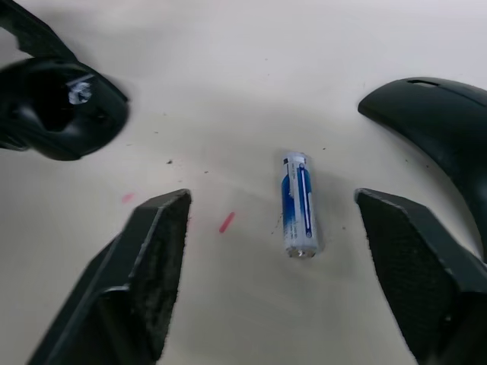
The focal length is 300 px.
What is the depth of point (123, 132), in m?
0.185
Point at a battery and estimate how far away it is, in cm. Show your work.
Pixel: (299, 203)
Endpoints: (282, 207), (311, 203)
Apparent size = sqrt((311 - 282)^2 + (207 - 203)^2) = 29 px
Actual size: about 1.3 cm
Depth = focal length * actual size / apparent size = 300 * 1.3 / 29 = 13.4 cm
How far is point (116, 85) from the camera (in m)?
0.210
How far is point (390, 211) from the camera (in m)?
0.079
